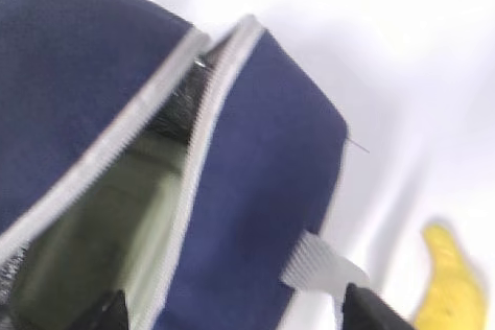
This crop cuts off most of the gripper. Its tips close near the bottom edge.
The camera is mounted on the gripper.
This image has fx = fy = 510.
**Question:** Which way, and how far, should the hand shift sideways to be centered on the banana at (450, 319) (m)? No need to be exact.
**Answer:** Right: 0.11 m.

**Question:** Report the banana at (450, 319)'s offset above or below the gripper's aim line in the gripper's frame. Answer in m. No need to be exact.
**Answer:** Down: 0.08 m.

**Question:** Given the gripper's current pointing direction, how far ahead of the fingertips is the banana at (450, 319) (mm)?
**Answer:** About 112 mm.

